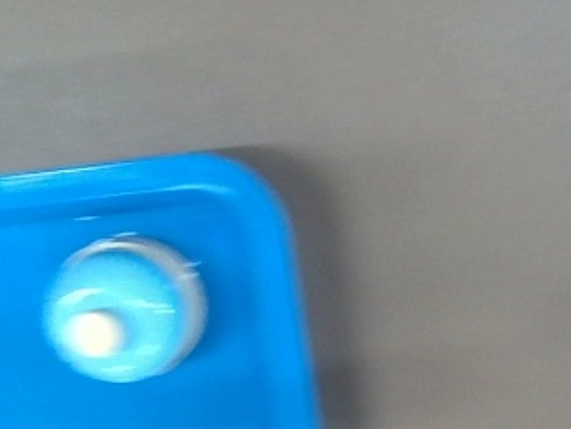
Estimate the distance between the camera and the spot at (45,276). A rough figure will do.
346 mm
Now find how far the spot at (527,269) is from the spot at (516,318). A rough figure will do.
23 mm
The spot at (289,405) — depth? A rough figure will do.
302 mm
